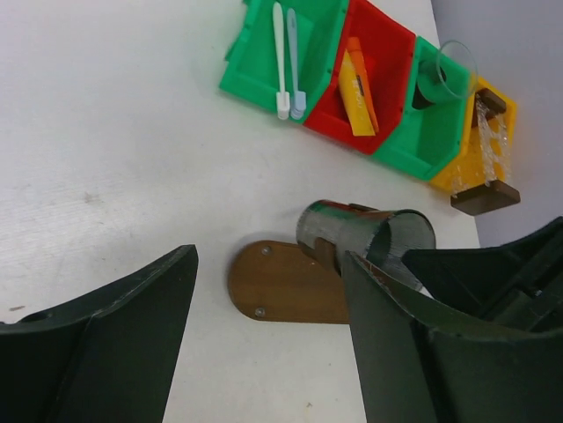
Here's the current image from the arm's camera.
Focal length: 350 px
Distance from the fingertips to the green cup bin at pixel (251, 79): 326 mm.
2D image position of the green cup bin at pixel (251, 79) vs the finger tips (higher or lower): Higher.
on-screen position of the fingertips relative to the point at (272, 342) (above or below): Above.
